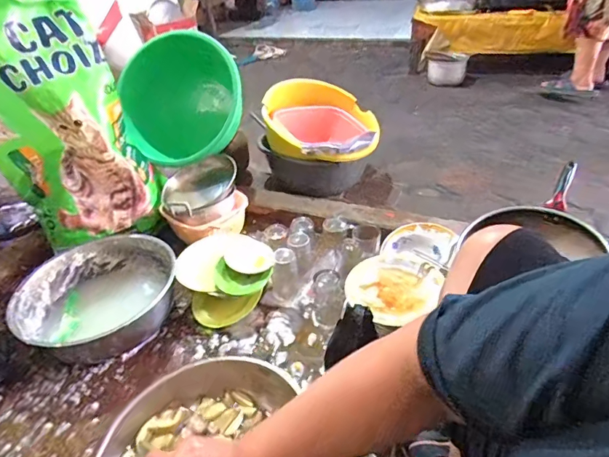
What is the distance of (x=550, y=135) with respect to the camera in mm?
1759

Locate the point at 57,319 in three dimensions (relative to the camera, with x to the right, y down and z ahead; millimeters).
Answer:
(-617, 226, 1041)

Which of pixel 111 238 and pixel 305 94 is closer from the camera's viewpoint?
pixel 111 238

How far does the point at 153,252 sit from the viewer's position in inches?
45.52

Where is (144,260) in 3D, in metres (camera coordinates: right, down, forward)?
(-0.452, 0.089, 1.179)

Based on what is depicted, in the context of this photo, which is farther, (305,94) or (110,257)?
(305,94)

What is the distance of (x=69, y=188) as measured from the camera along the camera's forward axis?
3.642ft

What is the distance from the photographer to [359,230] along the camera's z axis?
1.130m

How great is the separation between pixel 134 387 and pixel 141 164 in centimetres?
62.9

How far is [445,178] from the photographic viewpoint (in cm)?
158.7

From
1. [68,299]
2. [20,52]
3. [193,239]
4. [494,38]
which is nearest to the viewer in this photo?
[20,52]

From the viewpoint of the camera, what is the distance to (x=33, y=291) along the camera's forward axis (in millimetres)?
1036

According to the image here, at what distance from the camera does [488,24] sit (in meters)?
2.302

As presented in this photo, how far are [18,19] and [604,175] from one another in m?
1.793

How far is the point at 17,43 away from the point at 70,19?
5.42 inches

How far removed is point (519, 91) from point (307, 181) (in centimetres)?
129.6

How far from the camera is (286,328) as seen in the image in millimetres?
1026

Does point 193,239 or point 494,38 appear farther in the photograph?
point 494,38

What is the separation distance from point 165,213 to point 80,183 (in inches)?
9.05

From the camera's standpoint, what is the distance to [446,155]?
1767mm

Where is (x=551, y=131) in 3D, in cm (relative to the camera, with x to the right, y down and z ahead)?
(105.5, -41.6, 178.4)

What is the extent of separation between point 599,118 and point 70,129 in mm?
2057

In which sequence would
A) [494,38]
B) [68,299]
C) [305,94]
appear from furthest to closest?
[494,38]
[305,94]
[68,299]
